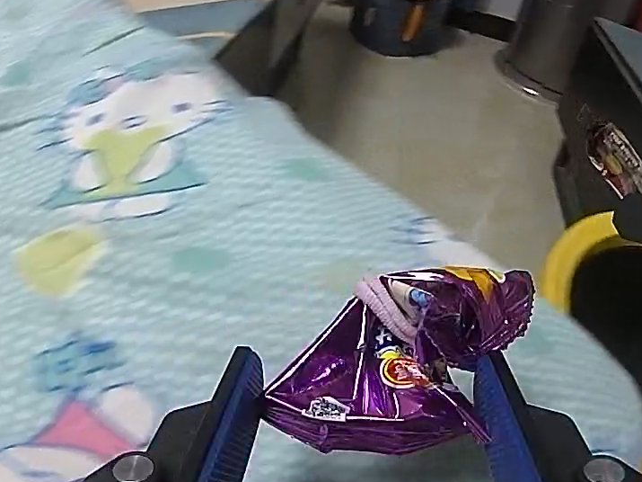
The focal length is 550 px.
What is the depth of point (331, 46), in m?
1.73
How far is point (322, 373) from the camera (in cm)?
11.8
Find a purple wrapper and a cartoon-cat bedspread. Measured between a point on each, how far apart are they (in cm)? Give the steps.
Purple wrapper: pixel (361, 389), depth ≈ 11.5 cm
Cartoon-cat bedspread: pixel (2, 227), depth ≈ 18.8 cm
Difference in the image plane ≈ 15.1 cm
Depth difference = 18.8 − 11.5 = 7.3 cm
Distance = √(difference in the image plane² + depth difference²) = √(15.1² + 7.3²) = 16.8 cm
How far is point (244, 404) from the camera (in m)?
0.10
